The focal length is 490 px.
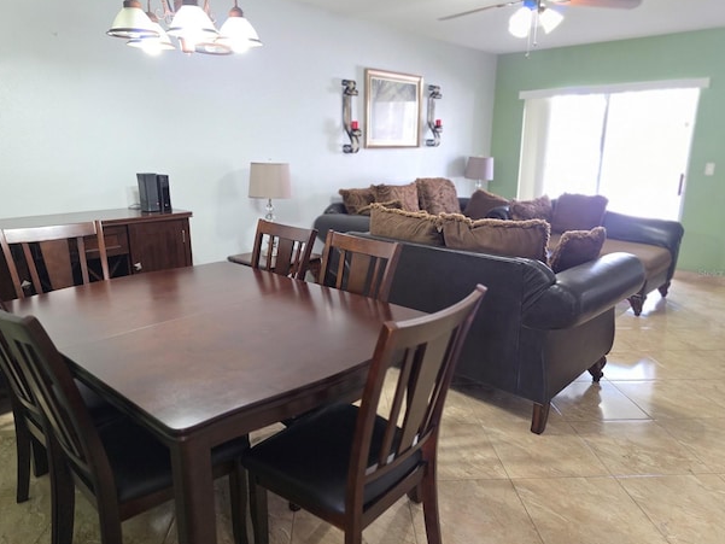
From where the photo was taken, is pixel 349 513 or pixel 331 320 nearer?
pixel 349 513

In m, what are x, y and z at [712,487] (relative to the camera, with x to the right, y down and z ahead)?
(1.43, 0.89, 2.01)

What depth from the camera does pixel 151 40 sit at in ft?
6.16

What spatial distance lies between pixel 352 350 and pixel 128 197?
2573mm

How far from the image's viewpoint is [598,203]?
4650 millimetres

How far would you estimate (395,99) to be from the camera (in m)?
5.12

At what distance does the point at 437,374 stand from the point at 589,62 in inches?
222

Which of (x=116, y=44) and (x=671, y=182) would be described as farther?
(x=671, y=182)

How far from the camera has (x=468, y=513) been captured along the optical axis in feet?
6.12

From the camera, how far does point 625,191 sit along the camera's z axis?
571 cm

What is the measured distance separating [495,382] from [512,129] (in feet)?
15.8

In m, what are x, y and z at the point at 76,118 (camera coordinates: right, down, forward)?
(-1.79, -0.96, 3.04)

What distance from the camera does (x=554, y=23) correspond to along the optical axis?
126 inches

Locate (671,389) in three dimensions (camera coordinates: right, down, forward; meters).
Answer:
(1.79, 0.68, 2.85)

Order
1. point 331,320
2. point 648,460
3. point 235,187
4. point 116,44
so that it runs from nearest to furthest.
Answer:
1. point 331,320
2. point 648,460
3. point 116,44
4. point 235,187

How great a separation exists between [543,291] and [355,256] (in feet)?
2.83

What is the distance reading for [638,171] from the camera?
5.57m

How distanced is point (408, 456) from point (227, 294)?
3.28ft

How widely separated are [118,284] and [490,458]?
71.6 inches

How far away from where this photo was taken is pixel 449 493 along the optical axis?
77.5 inches

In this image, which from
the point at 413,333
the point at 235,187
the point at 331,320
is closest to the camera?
the point at 413,333

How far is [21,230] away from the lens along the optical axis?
207 cm

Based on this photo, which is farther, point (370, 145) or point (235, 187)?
point (370, 145)
